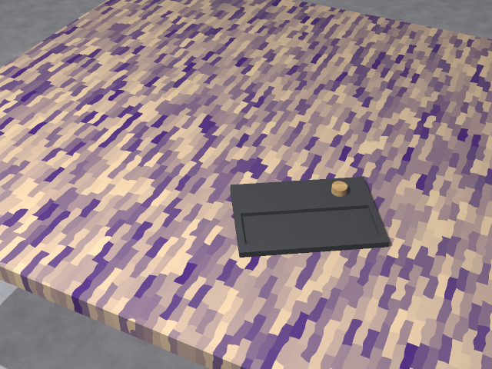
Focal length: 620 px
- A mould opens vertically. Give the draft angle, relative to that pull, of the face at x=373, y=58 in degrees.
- 90°
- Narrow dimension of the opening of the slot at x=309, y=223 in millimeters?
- 51 millimeters
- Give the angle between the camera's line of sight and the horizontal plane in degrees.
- 40°
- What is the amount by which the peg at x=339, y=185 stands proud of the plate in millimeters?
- 9 millimeters
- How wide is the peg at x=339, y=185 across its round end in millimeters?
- 19 millimeters
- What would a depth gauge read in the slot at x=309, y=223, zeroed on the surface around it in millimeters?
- 5 millimeters
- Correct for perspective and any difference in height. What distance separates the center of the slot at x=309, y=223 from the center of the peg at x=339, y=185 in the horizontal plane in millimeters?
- 72 millimeters
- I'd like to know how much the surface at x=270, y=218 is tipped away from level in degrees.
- 1°
